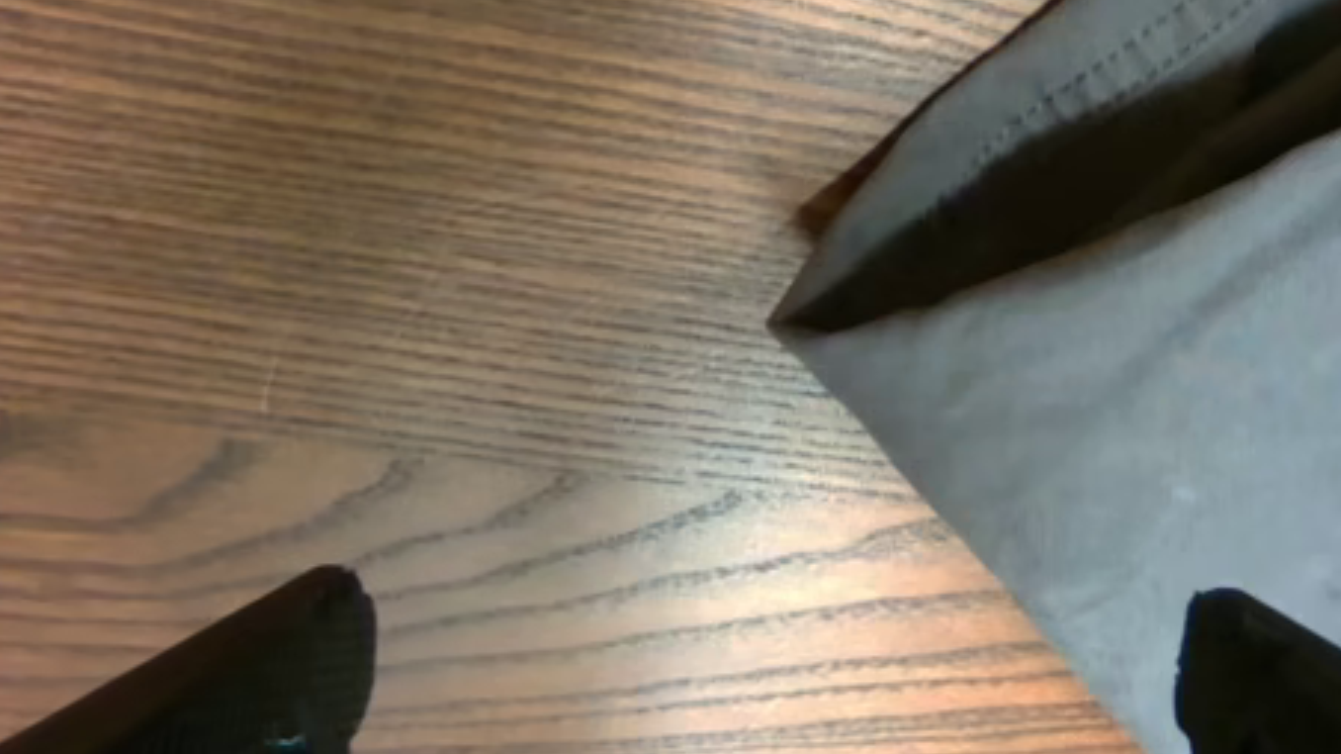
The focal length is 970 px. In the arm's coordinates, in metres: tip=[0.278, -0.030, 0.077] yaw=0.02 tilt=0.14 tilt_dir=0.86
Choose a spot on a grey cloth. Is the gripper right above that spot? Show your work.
Grey cloth: at (1259, 304)
Spot straight below the gripper: (734, 299)
Gap right in the picture ≈ 0.103 m
Gap up in the picture ≈ -0.004 m
Picture right, in the arm's axes = (cos(yaw), sin(yaw)) = (cos(0.02), sin(0.02)) = (1.000, 0.020)
Picture up, in the arm's axes = (-sin(yaw), cos(yaw)) = (-0.020, 1.000)
Move = gap right * picture right + gap up * picture up = 0.103 * (1.000, 0.020) + (-0.004) * (-0.020, 1.000) = (0.103, -0.002) m
New position = tip + move = (0.278, -0.030) + (0.103, -0.002) = (0.381, -0.032) m
Distance to move = sqrt(0.103^2 + (-0.002)^2) = 0.103 m
Lined up (within 0.02 m)? 0.103 >= 0.02, so no
